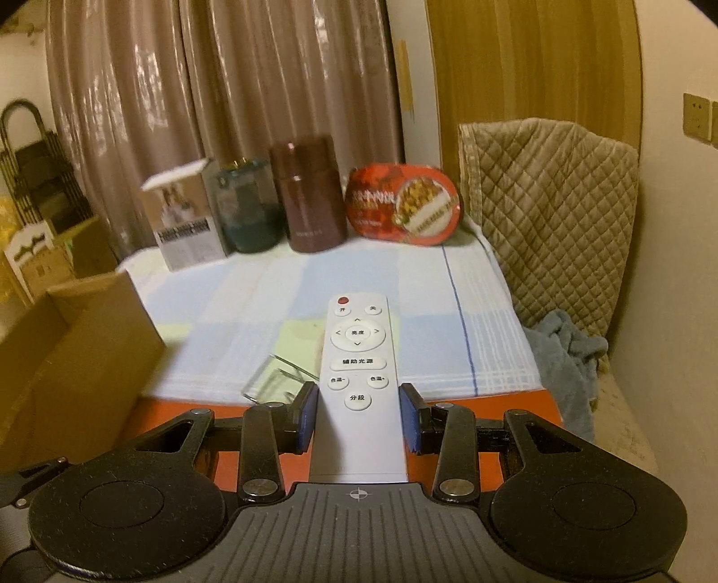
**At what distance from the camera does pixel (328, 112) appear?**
The depth is 122.3 centimeters.

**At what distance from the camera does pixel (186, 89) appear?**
The depth is 112.6 centimeters.

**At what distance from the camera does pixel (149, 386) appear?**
The depth is 36.4 centimeters.

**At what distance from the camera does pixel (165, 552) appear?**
The depth is 3.6 centimeters.

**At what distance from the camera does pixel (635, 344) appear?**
The depth is 64.1 centimeters.

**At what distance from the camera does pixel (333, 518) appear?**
The depth is 5.0 centimeters.

